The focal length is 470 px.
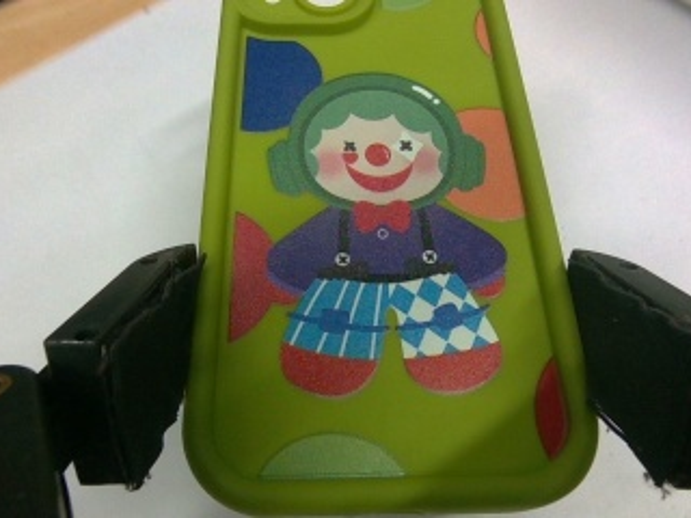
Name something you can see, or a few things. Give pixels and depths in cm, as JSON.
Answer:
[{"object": "green phone case", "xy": [387, 268], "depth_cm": 8.9}]

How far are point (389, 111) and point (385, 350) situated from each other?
0.05 meters

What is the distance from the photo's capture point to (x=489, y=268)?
0.09 meters

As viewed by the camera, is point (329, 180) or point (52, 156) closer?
point (329, 180)

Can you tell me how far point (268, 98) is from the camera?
0.342ft

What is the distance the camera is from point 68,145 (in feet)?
0.67

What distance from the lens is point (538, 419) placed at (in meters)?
0.08

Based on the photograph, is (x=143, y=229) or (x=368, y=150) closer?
(x=368, y=150)

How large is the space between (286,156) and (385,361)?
0.05m

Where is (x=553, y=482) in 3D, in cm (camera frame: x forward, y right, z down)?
(7.8, 3.4, 3.7)

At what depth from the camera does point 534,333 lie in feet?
0.28

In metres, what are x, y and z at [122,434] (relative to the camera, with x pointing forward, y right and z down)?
(0.063, -0.031, 0.024)

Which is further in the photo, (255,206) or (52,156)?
(52,156)

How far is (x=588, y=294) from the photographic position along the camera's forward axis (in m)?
0.08

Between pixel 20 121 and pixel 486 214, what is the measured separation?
220 mm

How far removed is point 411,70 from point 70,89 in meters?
0.18

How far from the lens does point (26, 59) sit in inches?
10.28

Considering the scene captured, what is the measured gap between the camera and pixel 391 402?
0.08 metres
